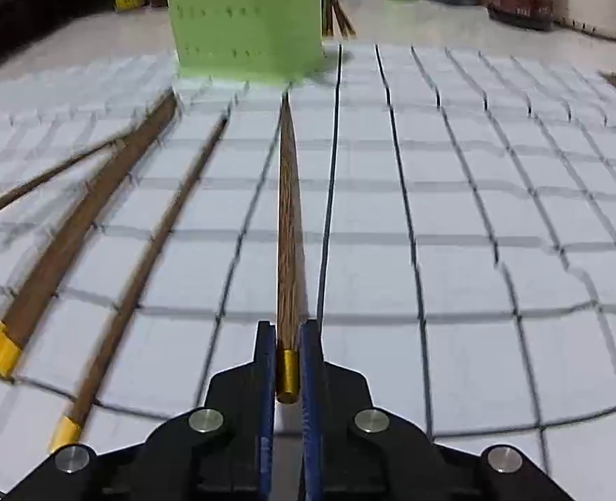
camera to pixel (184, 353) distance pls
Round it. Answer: Along the camera's viewing axis, pixel (184, 353) is 0.16 m out.
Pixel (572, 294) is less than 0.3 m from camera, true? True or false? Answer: true
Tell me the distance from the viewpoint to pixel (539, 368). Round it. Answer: The range from the camera to pixel (539, 368) is 0.14 m.
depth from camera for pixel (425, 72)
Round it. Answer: The estimated depth of pixel (425, 72) from the camera is 0.37 m.
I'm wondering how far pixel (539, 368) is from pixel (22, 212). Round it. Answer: The actual distance between pixel (22, 212) and pixel (539, 368) is close to 0.29 m.
